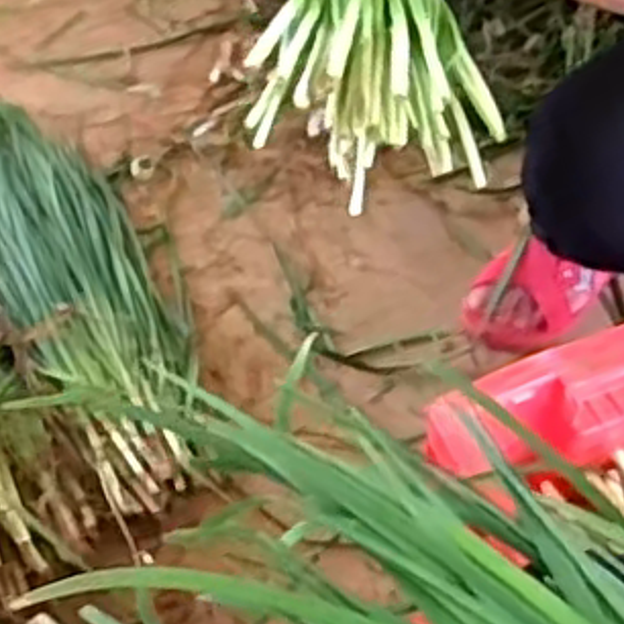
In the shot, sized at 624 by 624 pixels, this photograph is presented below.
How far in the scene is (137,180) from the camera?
48.81 inches

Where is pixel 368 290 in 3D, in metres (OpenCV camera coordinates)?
(0.055, -0.021, 1.181)

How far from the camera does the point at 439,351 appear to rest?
3.757 feet

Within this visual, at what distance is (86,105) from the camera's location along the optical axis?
1.31 m

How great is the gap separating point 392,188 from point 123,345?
390 millimetres

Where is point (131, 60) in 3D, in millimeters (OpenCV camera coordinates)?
(-213, -296, 1382)

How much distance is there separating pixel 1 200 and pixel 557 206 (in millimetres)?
560

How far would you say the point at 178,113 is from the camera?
1.33m

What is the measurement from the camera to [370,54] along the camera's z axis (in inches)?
30.40

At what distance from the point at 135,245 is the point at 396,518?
2.554 feet

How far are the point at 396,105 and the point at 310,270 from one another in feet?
1.46

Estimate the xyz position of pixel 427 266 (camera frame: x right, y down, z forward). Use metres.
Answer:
(0.116, -0.046, 1.205)

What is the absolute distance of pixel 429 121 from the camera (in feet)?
2.58

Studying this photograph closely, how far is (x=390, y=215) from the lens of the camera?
125.7cm

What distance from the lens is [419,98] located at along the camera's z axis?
783 millimetres

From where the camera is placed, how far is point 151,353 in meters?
1.04
